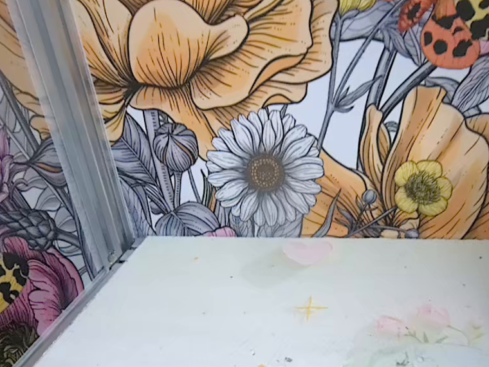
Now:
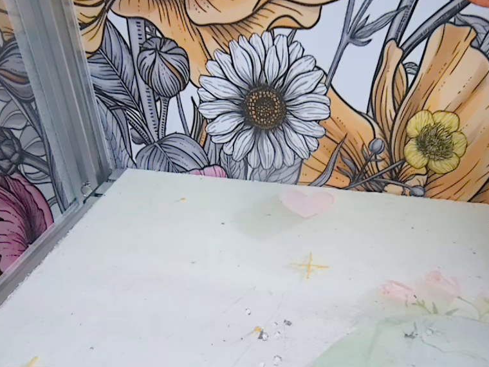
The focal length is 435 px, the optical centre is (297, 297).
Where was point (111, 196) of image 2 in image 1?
[133, 261]
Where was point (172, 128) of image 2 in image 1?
[186, 198]
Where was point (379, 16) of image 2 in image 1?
[358, 86]
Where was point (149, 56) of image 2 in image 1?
[163, 139]
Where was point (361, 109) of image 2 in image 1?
[352, 165]
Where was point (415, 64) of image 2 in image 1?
[395, 123]
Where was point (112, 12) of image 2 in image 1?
[131, 107]
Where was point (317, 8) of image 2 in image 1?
[304, 85]
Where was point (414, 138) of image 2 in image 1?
[402, 186]
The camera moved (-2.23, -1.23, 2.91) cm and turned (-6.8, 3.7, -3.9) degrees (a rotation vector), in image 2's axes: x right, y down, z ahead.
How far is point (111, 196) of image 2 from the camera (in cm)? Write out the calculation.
Match in image 1: (133, 261)
Lens distortion: small, but non-square pixels can throw off triangulation
Depth by eye ≈ 40.5 cm
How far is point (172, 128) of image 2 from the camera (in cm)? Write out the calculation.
Match in image 1: (186, 198)
Lens distortion: small, but non-square pixels can throw off triangulation
Depth by eye ≈ 44.9 cm
